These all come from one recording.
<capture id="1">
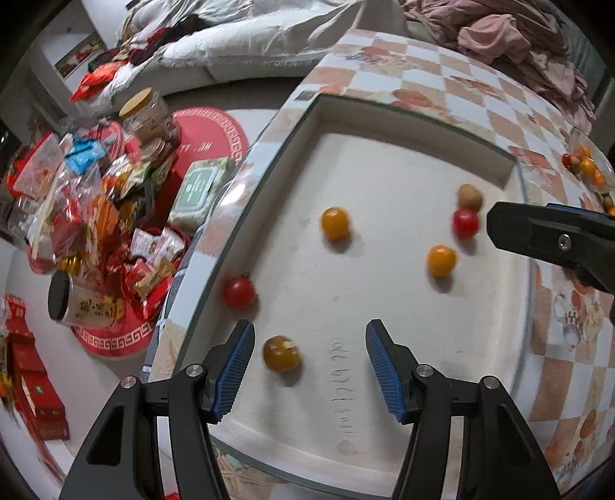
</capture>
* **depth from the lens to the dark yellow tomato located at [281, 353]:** 12.9 centimeters
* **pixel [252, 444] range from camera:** 11.6 centimeters
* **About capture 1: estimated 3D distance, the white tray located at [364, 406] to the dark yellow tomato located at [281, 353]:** 6.6 centimeters
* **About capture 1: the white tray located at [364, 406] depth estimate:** 12.9 centimeters
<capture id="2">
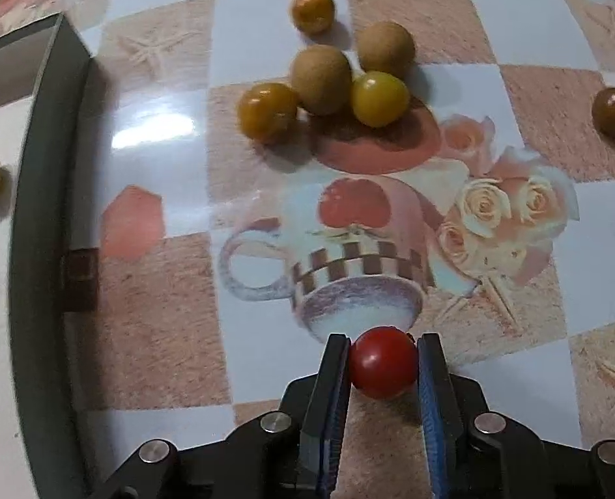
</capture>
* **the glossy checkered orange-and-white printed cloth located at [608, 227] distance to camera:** 13.9 centimeters
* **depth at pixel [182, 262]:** 14.7 centimeters
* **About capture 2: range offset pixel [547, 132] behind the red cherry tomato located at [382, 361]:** 4.1 centimeters
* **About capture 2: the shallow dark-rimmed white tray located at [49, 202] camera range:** 14.2 centimeters
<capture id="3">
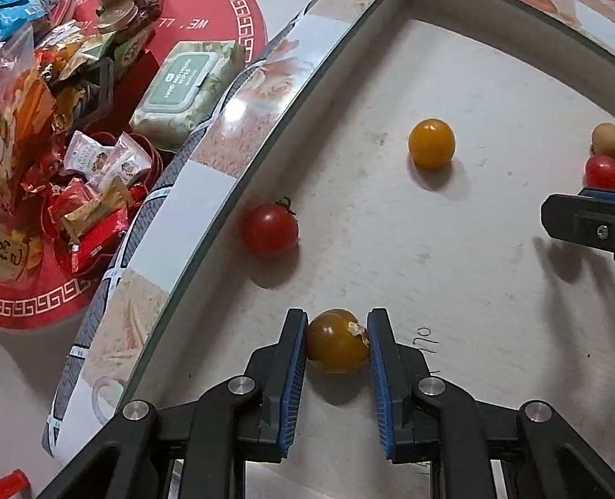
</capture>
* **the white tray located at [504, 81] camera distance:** 16.5 centimeters
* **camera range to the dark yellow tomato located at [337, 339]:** 11.2 centimeters
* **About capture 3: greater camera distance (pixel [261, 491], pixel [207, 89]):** Pixel [207, 89]
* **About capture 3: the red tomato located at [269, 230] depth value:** 13.1 centimeters
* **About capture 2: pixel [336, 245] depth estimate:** 14.5 centimeters
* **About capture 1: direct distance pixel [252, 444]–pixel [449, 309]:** 16.1 centimeters
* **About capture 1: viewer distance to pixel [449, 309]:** 14.3 centimeters
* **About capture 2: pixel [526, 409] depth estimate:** 12.8 centimeters
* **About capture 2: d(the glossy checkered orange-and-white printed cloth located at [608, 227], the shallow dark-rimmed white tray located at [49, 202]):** 23.9 centimeters
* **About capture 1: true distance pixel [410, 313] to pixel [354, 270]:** 4.8 centimeters
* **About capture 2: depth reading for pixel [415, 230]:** 14.4 centimeters
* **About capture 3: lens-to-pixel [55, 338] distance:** 38.1 centimeters
